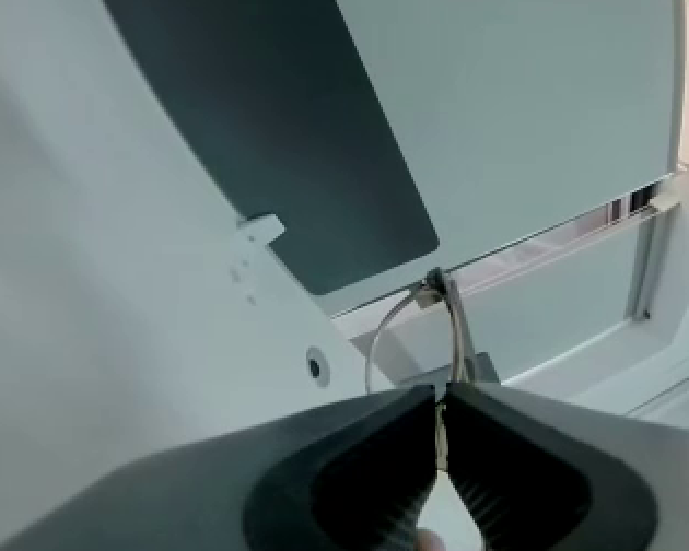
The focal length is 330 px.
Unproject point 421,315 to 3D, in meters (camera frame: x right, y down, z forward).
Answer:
(0.226, 0.126, 0.987)

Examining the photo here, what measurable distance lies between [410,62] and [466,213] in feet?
1.187

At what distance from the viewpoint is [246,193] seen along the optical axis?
0.465 meters

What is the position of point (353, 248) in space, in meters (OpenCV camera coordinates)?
(0.013, -0.042, 0.520)

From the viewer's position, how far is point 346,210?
0.476 m

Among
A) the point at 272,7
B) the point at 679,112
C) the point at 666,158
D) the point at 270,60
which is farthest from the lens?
the point at 666,158

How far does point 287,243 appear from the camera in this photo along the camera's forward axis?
0.518m

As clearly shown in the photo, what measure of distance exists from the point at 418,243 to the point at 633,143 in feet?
2.086

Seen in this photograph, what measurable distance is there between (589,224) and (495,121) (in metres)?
0.575

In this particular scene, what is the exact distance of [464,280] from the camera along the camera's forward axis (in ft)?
3.211

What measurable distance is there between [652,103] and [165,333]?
1.001 meters

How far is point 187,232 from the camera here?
1.295 feet

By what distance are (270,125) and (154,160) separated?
0.143 m

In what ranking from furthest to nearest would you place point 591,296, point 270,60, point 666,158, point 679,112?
point 591,296 → point 666,158 → point 679,112 → point 270,60

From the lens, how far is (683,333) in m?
0.956

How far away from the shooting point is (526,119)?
54.9cm

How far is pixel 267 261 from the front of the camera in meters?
0.537

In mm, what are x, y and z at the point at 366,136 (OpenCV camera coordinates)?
(22, -176, 401)

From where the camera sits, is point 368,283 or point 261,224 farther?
point 368,283

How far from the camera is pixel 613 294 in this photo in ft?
3.306

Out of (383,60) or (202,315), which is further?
(383,60)

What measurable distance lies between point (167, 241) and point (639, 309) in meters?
1.662
